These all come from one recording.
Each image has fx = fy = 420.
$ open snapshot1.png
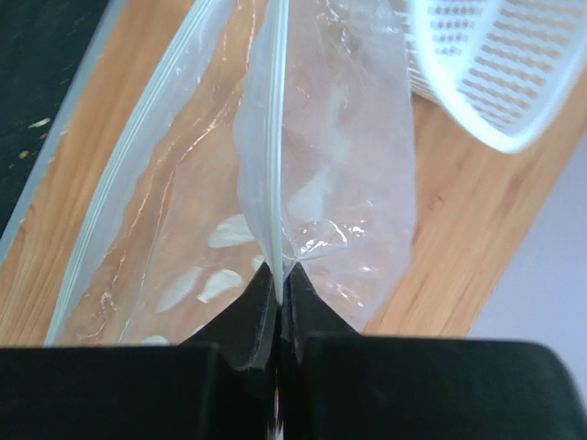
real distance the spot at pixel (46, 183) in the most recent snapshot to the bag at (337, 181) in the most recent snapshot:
196 mm
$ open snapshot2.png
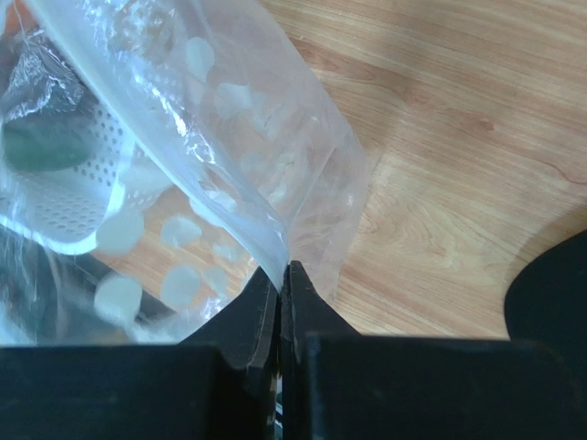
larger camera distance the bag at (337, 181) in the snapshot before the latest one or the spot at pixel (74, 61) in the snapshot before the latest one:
the bag at (337, 181) in the snapshot before the latest one
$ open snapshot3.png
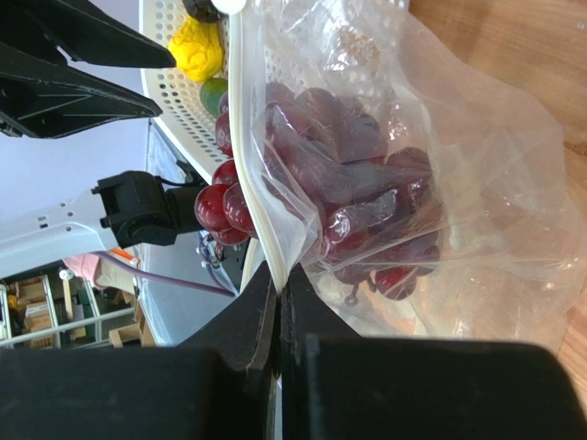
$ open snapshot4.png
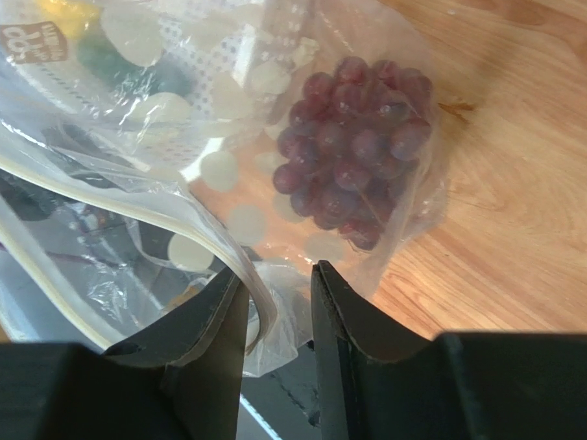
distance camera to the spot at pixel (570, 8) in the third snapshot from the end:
248 mm
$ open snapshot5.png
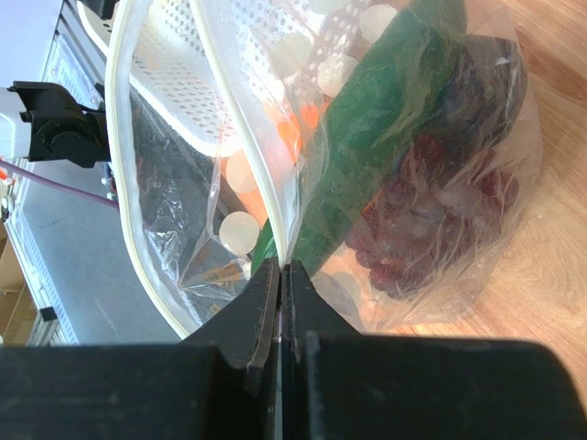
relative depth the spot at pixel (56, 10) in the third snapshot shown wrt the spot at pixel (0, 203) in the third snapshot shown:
-528 mm
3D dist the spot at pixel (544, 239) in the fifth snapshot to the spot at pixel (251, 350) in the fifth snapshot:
271 mm
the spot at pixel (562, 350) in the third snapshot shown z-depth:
239 mm
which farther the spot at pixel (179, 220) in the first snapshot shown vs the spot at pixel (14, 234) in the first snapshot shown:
the spot at pixel (179, 220) in the first snapshot shown
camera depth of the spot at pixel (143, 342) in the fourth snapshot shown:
77 mm
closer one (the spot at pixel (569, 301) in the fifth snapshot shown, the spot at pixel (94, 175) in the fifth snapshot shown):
the spot at pixel (569, 301) in the fifth snapshot shown
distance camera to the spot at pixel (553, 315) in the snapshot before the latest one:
270 mm
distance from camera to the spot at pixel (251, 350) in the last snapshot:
72 mm
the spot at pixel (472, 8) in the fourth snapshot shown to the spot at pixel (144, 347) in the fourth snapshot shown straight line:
278 mm
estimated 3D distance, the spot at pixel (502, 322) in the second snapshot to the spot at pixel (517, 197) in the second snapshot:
87 mm
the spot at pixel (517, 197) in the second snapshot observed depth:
276 mm
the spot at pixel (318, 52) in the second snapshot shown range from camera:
311 mm
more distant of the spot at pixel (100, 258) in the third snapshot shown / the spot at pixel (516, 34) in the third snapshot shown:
the spot at pixel (100, 258) in the third snapshot shown
